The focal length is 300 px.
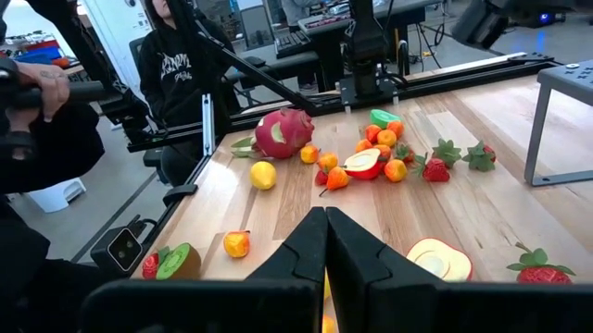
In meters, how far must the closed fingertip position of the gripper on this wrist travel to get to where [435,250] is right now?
0.21

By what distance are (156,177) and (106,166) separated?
1000mm

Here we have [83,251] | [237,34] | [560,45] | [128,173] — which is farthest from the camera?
[237,34]

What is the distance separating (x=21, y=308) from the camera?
56.6 centimetres

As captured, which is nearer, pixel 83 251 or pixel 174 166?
pixel 174 166

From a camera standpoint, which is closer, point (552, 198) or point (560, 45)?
point (552, 198)

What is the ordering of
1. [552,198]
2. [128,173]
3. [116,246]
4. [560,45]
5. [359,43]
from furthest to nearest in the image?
[560,45] > [128,173] > [359,43] > [116,246] > [552,198]

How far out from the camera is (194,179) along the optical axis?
582 millimetres

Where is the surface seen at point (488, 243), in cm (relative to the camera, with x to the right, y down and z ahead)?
(19.3, 7.7, 30.0)

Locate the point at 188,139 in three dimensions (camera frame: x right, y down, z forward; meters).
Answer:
(-0.279, -0.072, 0.773)

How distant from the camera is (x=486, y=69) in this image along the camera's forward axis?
2.209 ft

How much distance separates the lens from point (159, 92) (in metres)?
1.27

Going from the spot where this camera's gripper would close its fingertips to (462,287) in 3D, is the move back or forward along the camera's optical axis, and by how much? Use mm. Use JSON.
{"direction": "back", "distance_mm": 74}

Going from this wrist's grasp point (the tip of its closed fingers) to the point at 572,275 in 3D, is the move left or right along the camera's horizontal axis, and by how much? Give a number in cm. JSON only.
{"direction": "right", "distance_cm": 20.6}

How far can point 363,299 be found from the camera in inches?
2.43

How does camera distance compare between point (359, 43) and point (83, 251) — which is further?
point (83, 251)

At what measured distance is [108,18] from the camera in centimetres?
298.8

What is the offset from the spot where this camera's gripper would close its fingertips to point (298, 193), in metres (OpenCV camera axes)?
(-0.008, 0.022, 0.349)

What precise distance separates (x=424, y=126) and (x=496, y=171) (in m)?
0.18

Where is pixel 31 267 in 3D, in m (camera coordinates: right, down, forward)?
(-0.548, 0.208, 0.618)

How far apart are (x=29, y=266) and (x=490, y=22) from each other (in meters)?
0.86

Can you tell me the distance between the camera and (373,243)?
74 millimetres

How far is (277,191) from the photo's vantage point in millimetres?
475

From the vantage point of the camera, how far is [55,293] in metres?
0.62

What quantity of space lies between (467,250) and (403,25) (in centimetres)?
96.7

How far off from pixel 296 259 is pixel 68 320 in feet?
2.56

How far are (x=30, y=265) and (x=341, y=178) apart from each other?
2.181ft
